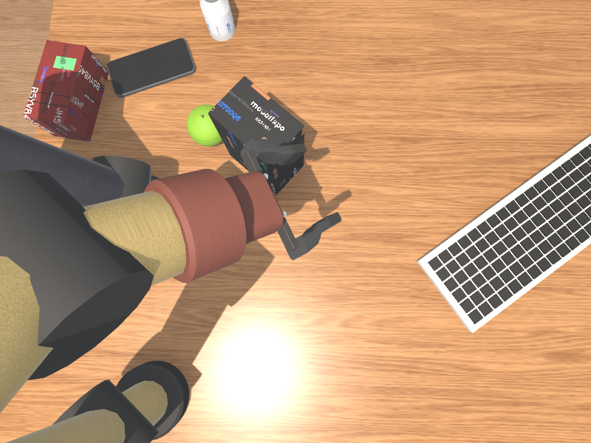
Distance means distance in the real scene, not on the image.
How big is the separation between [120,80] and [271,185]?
32.5 cm

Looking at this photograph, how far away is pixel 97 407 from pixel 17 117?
55.13 inches

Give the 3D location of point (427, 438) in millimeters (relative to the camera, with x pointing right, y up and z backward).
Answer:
(191, -314, -553)

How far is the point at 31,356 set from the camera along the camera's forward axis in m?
0.17

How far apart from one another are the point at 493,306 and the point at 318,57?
486 mm

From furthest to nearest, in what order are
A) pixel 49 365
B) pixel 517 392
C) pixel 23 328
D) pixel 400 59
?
1. pixel 400 59
2. pixel 517 392
3. pixel 49 365
4. pixel 23 328

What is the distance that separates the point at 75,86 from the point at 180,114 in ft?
0.51

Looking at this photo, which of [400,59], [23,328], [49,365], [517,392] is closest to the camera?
[23,328]

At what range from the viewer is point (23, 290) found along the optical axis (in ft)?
0.56

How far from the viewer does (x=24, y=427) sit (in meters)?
0.56

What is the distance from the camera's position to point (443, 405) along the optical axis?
0.56 m

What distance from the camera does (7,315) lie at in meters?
0.16

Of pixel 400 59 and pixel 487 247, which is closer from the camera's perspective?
pixel 487 247

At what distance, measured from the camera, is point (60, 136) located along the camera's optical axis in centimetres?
63.3

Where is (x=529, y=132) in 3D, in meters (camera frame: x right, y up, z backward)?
(0.384, 0.146, -0.627)

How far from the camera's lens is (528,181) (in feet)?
1.97

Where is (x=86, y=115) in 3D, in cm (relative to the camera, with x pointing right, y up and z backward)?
(-33.5, 17.0, -61.3)

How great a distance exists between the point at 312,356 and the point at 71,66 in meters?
0.57

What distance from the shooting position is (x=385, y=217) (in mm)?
607

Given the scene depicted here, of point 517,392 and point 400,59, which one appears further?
point 400,59

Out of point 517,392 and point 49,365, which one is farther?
point 517,392

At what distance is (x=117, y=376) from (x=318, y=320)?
0.31 metres

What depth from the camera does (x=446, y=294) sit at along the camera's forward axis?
57.2 centimetres
